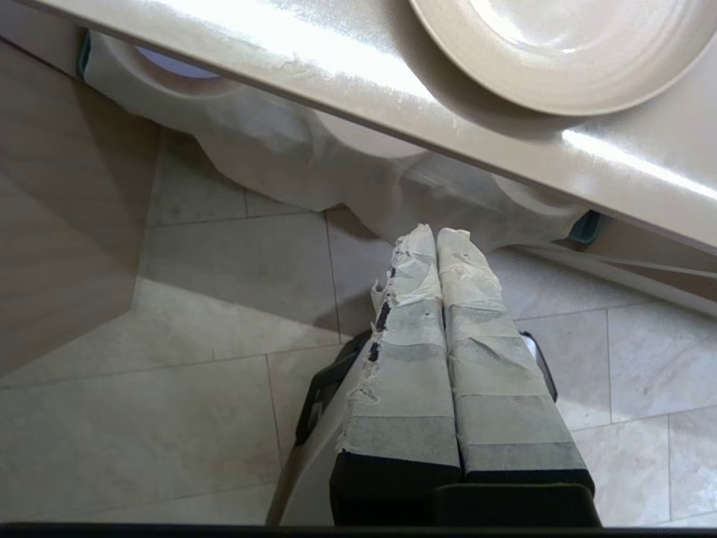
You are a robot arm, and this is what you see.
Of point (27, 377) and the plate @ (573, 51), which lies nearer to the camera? plate @ (573, 51)
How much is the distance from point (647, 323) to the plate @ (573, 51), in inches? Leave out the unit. 49.3
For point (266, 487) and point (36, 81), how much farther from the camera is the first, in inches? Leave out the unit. 23.8
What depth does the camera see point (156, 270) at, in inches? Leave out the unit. 46.1
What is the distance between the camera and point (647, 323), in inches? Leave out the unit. 50.6
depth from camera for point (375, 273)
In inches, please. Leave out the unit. 47.6
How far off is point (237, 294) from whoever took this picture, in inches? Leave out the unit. 46.8
